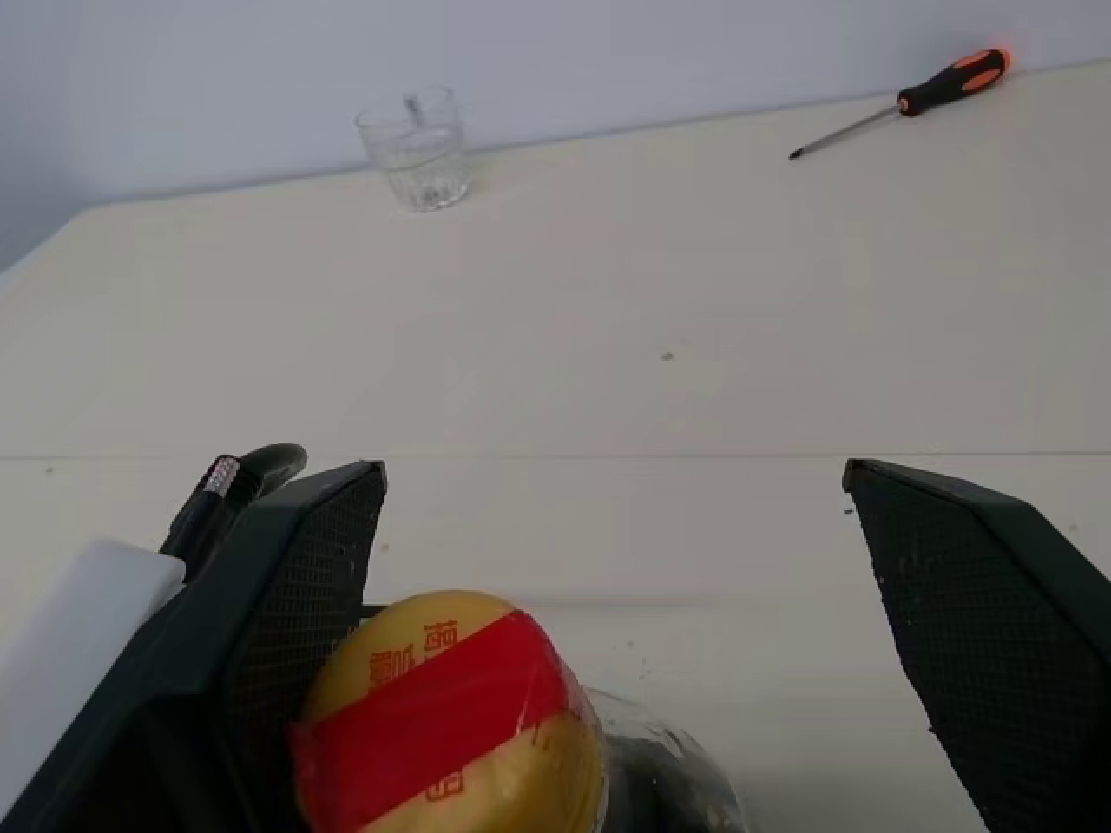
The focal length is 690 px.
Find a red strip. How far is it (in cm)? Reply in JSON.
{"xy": [375, 754], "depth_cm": 6.7}
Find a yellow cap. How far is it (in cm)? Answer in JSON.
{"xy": [539, 785], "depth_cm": 6.4}
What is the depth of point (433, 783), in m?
0.064
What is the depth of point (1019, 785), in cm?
6.6
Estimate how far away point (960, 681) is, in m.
0.075
